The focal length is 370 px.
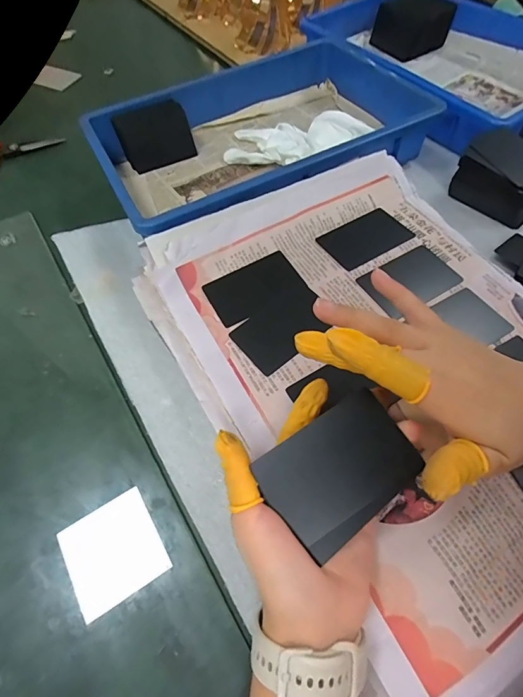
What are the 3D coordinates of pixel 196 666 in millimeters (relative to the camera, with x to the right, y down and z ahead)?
(-43, 209, 246)

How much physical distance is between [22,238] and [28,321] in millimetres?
122

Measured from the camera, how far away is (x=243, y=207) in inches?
14.44

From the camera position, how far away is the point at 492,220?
42.8 centimetres

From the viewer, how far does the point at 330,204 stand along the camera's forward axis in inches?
14.89

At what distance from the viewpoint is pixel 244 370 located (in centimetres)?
30.6

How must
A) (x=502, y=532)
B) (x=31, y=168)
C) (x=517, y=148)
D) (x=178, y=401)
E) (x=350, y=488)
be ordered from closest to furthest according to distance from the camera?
(x=502, y=532) → (x=350, y=488) → (x=178, y=401) → (x=517, y=148) → (x=31, y=168)

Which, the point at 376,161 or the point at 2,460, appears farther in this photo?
the point at 376,161

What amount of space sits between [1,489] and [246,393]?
0.685 ft

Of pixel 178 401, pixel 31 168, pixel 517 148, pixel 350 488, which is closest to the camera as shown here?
pixel 350 488

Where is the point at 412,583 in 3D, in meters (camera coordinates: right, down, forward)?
(0.092, 0.143, 0.228)

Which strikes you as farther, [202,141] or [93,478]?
[202,141]

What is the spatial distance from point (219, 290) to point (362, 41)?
0.582 meters

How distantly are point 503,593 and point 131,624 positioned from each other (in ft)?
0.791

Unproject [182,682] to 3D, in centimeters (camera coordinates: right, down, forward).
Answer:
(-5.1, 21.6, 24.2)

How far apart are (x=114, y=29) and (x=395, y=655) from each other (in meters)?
1.002

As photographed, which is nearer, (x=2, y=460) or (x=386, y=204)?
(x=2, y=460)

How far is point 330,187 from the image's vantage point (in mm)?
389

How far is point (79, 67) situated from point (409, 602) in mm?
848

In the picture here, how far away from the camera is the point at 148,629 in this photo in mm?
255

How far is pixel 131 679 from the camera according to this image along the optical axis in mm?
242

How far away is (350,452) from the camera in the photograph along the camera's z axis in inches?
11.70

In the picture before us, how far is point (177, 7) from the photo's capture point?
69.5 centimetres
